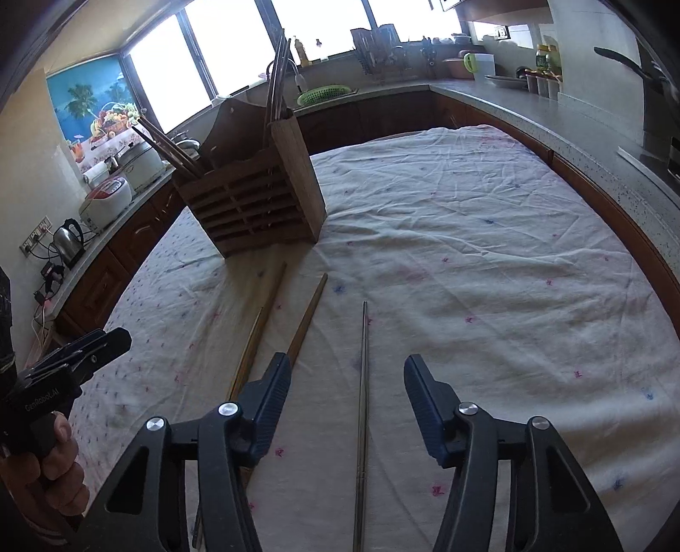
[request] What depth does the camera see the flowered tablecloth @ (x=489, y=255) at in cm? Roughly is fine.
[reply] It's about 20 centimetres away.
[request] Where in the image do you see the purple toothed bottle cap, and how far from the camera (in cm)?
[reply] I can't tell, because I don't see any purple toothed bottle cap.
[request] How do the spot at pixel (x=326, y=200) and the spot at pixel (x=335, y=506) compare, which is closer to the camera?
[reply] Pretty sure it's the spot at pixel (x=335, y=506).
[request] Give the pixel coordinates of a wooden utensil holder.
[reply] (x=259, y=204)
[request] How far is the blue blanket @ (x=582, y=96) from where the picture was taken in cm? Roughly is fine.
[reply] I don't see the blue blanket anywhere in the frame.
